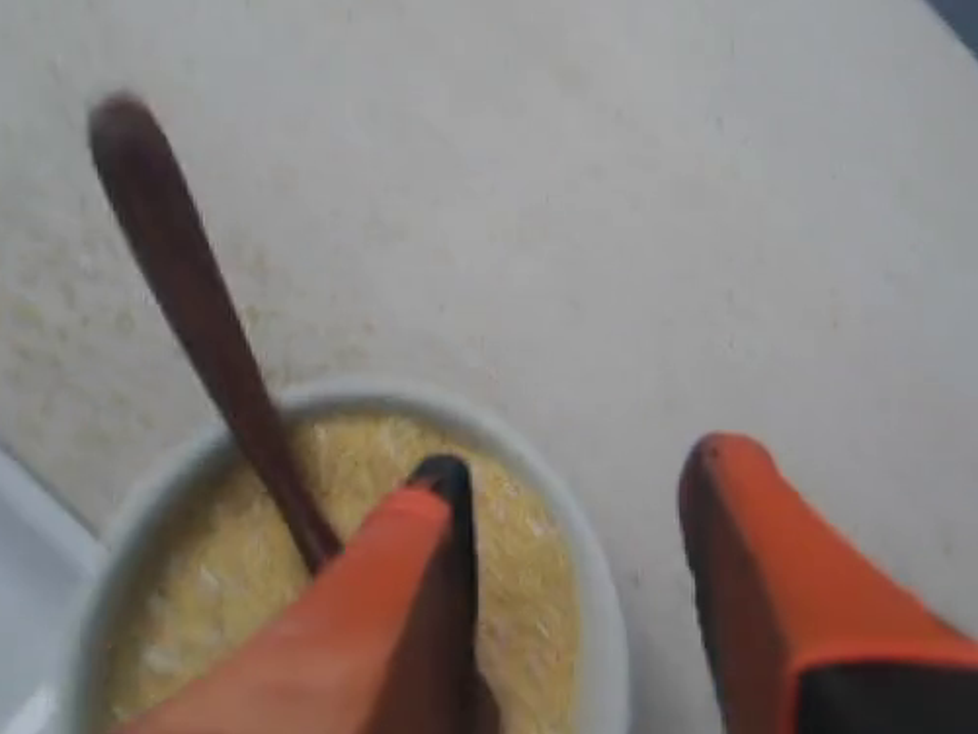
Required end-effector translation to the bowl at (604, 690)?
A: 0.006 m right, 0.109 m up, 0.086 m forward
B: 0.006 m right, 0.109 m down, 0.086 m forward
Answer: B
